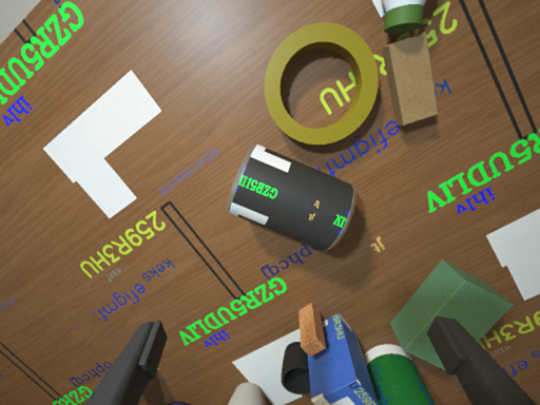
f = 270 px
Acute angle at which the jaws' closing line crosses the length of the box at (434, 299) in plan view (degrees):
62 degrees
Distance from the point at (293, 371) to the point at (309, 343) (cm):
10.5 cm
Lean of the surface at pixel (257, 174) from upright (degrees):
62 degrees
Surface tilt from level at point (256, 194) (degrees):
2 degrees
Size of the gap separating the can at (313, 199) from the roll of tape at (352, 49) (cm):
1.9 cm
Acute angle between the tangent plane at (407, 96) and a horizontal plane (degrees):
0 degrees
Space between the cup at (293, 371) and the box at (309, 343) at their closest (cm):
3.4 cm
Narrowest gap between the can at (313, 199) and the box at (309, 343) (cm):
9.8 cm
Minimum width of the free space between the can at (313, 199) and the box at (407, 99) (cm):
7.5 cm
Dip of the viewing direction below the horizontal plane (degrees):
72 degrees
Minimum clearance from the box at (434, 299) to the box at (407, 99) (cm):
16.9 cm
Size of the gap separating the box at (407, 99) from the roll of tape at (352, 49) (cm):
1.5 cm
